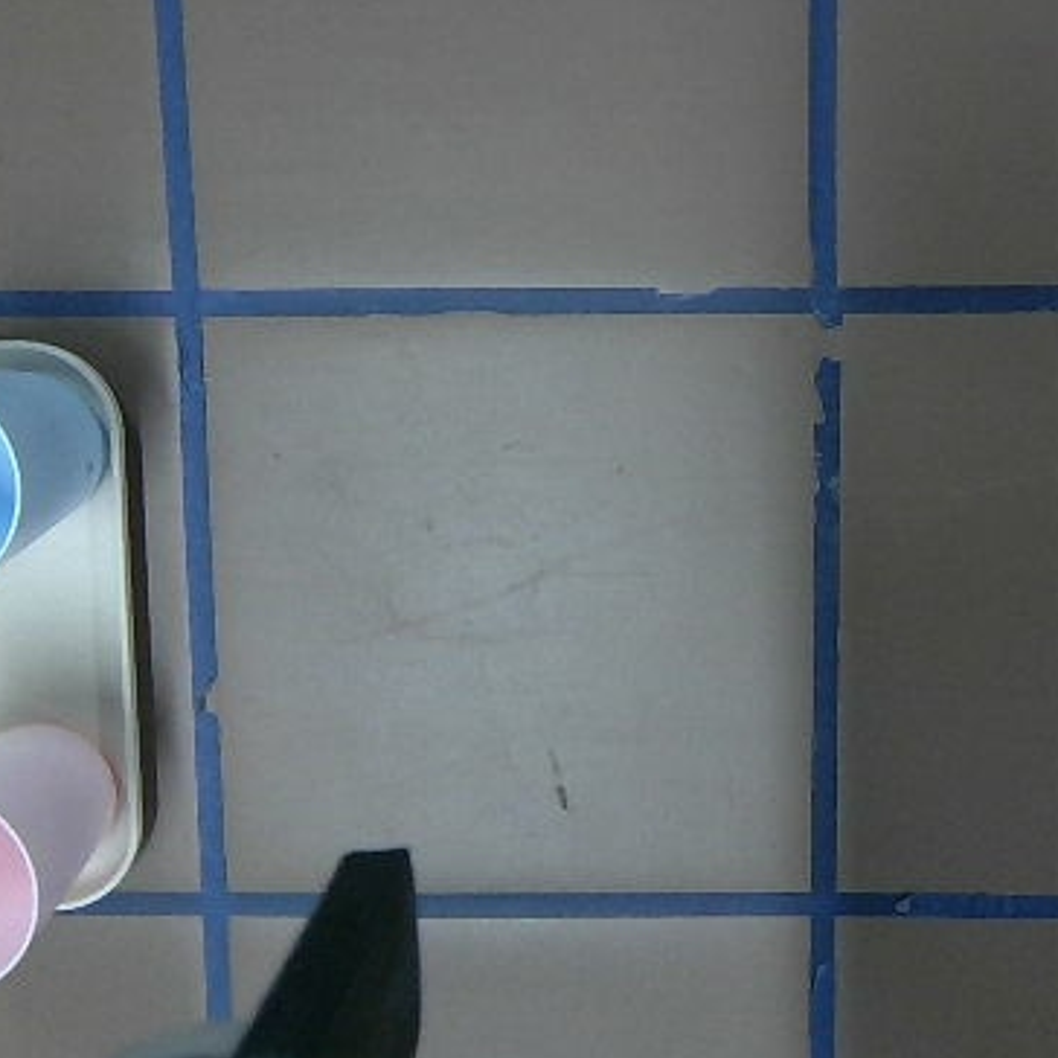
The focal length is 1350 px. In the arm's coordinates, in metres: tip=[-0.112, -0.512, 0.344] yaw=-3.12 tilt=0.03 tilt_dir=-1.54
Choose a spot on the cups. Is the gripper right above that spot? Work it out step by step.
Cups: pixel (45, 803)
Where the gripper would land: (755, 467)
Gap right in the image ≈ -0.252 m
Gap up in the image ≈ -0.109 m
Image right, in the arm's axes = (cos(yaw), sin(yaw)) = (cos(-3.12), sin(-3.12)) = (-1.000, -0.022)
Image up, in the arm's axes = (-sin(yaw), cos(yaw)) = (0.022, -1.000)
Move = gap right · image right + gap up · image up = -0.252 · (-1.000, -0.022) + (-0.109) · (0.022, -1.000) = (0.250, 0.115) m
Goal = tip + move = (-0.112, -0.512) + (0.250, 0.115) = (0.138, -0.397) m
Distance to move = √(0.250² + 0.115²) = 0.275 m
Lined up (within 0.02 m)? 0.275 ≥ 0.02, so no
